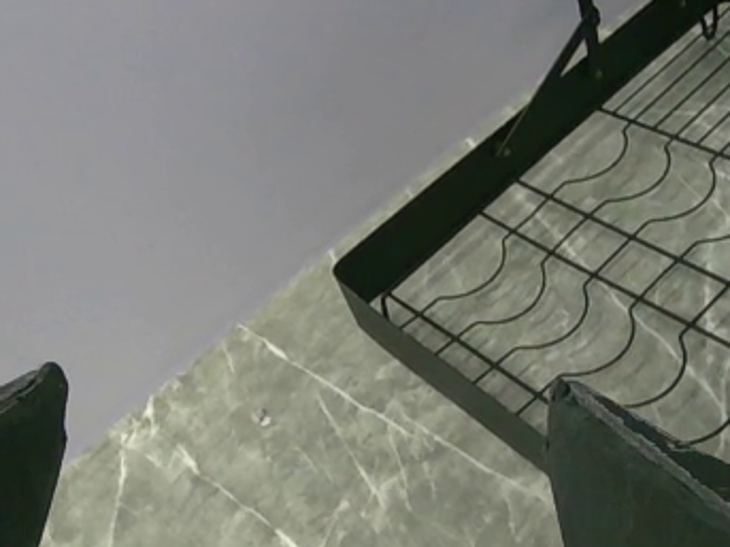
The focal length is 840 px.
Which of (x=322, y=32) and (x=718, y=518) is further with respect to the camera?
(x=322, y=32)

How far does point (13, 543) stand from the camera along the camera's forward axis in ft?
0.406

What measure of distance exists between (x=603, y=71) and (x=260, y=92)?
0.820 ft

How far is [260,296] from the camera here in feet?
2.110

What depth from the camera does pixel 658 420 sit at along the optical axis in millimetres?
469

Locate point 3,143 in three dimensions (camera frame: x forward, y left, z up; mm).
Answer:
(481, 212, 76)

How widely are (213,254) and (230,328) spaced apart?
0.068 m

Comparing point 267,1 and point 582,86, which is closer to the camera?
point 267,1

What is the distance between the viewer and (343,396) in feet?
1.843

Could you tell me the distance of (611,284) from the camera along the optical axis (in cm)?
52.9

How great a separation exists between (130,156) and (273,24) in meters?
0.127

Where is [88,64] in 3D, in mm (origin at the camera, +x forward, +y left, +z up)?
(489, 164, 123)

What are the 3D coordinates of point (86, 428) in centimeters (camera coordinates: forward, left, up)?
(60.3, 20.5, -11.4)

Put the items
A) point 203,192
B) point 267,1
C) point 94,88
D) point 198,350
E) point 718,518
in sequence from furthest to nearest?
point 198,350 > point 203,192 > point 267,1 > point 94,88 > point 718,518

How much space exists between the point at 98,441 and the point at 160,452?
0.058 metres

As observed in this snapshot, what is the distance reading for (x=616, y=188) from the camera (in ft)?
1.911

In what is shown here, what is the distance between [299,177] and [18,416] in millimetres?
497

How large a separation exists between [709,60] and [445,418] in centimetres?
34.8

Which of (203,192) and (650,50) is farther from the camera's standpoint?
(650,50)

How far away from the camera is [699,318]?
0.496 m

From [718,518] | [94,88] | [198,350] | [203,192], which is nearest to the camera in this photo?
[718,518]

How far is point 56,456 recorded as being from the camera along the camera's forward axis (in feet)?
0.466

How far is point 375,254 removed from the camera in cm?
56.0
